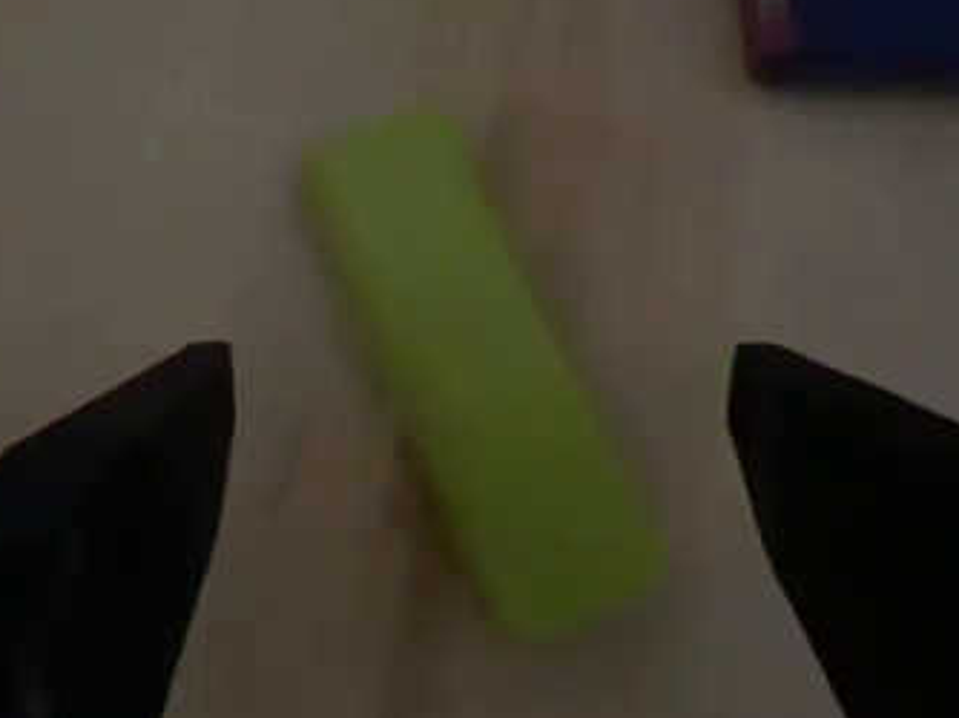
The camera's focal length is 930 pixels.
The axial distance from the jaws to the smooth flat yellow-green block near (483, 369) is 20 millimetres.
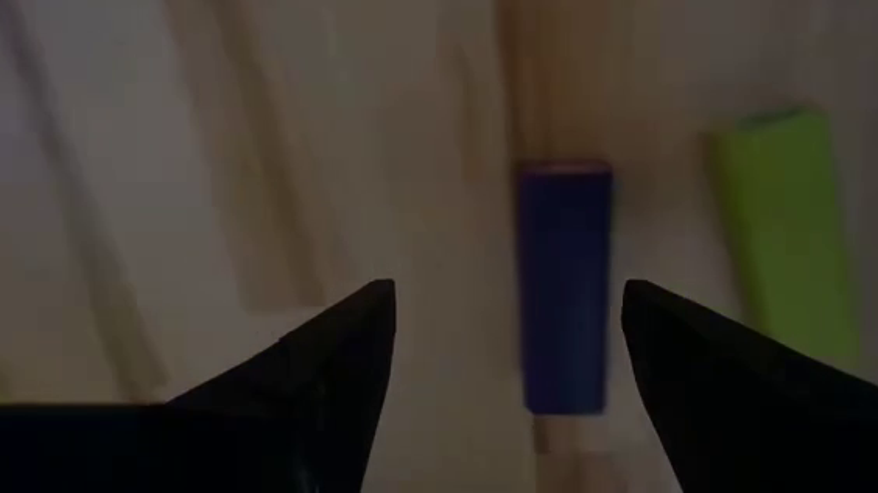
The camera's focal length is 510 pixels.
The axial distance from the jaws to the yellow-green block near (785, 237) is 22 millimetres.
